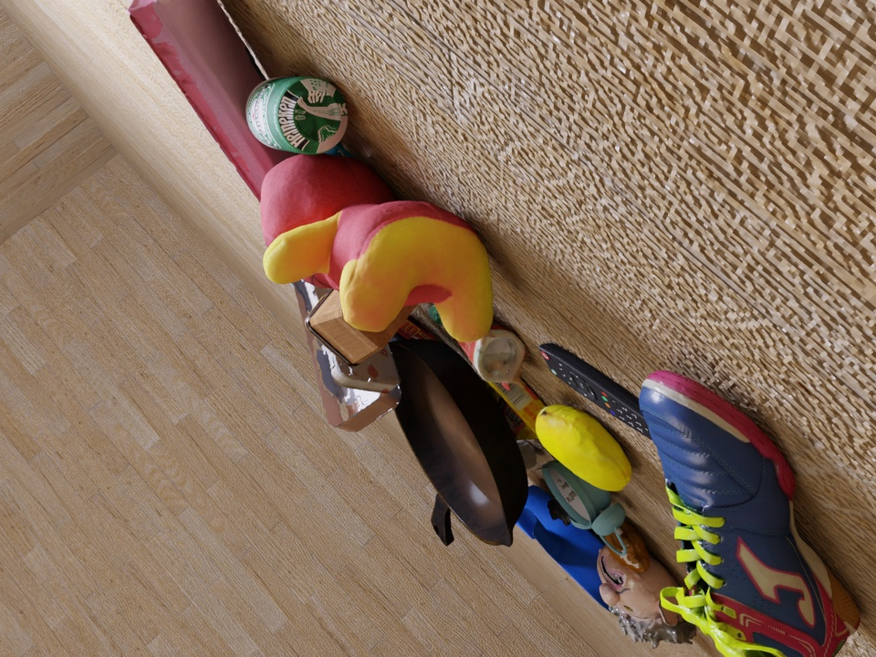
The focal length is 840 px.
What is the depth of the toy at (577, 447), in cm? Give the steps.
Edges: (539, 411), (629, 482)
Real size ≈ 9.5 cm
Size in pixels = sqrt((629 - 539)^2 + (482 - 411)^2) = 115 px
Depth = focal length * real size / size in pixels = 840 * 9.5 / 115 = 69.4 cm
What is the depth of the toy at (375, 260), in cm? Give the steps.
Edges: (261, 190), (492, 321)
Real size ≈ 19.3 cm
Size in pixels = sqrt((492 - 261)^2 + (321 - 190)^2) = 266 px
Depth = focal length * real size / size in pixels = 840 * 19.3 / 266 = 60.9 cm
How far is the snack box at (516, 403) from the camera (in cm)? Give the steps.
Edges: (504, 382), (535, 438)
Real size ≈ 6.4 cm
Size in pixels = sqrt((535 - 504)^2 + (438 - 382)^2) = 64 px
Depth = focal length * real size / size in pixels = 840 * 6.4 / 64 = 84.0 cm
